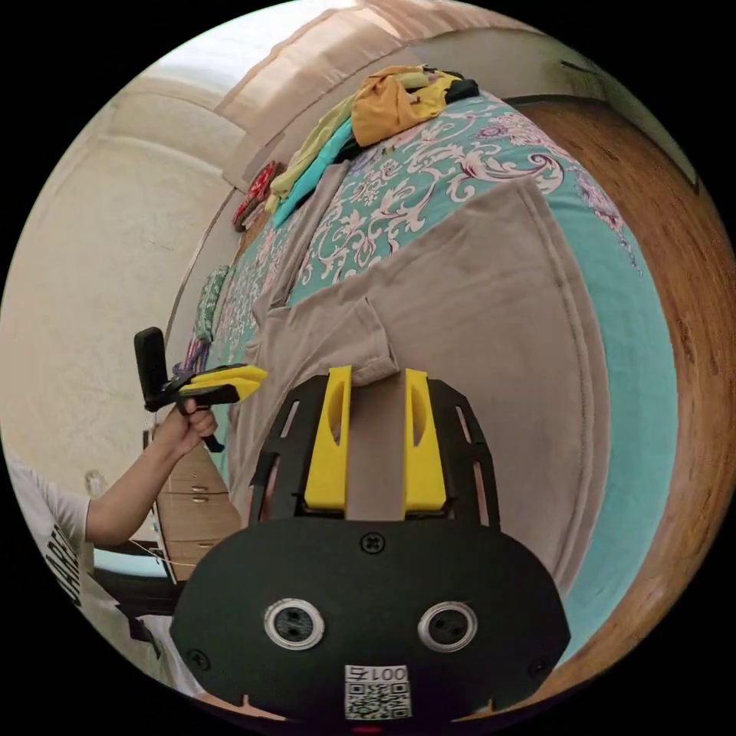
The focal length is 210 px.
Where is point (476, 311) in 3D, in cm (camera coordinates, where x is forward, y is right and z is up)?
(14.3, 8.0, 4.7)

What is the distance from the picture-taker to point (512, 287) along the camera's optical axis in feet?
0.406

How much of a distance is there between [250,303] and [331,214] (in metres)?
0.428

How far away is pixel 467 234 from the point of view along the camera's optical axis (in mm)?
149

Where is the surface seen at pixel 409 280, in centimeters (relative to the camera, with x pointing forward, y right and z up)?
(19.6, 4.0, 9.3)

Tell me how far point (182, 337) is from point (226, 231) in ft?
3.342

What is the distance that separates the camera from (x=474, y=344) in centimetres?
14.1

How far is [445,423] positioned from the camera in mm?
83

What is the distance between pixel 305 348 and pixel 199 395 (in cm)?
15.4

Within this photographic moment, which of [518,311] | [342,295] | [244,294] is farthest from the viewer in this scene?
[244,294]

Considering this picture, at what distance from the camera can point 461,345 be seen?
0.483 feet

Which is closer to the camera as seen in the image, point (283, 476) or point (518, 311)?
point (283, 476)

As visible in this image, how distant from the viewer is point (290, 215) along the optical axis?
597mm

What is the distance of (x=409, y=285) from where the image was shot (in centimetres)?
19.5

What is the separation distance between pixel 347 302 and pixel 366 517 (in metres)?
0.238

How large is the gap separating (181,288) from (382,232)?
1789mm

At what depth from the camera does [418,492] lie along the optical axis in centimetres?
6.2

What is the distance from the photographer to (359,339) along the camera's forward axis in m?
0.219

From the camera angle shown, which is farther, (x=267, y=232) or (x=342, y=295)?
(x=267, y=232)

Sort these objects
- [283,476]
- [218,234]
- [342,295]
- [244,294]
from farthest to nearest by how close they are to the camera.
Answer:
[218,234] → [244,294] → [342,295] → [283,476]

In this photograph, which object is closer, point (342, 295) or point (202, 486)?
point (342, 295)

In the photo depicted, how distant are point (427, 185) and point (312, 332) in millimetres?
250

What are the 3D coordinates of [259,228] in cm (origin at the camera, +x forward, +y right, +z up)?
(111.8, -71.3, 97.0)
